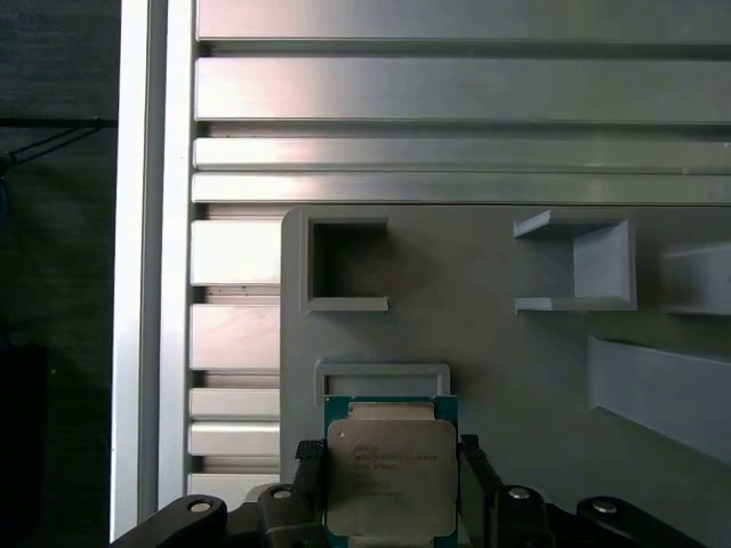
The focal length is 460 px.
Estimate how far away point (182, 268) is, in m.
0.22
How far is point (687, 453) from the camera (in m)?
0.21
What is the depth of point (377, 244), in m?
0.21
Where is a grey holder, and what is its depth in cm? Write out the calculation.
Location: (600, 284)
Edges: (574, 211), (576, 309)
Apparent size = sqrt((576 - 574)^2 + (309 - 211)^2) = 98 px
True size ≈ 3.7 cm
Distance = focal length * true size / apparent size = 460 * 3.7 / 98 = 17.4 cm
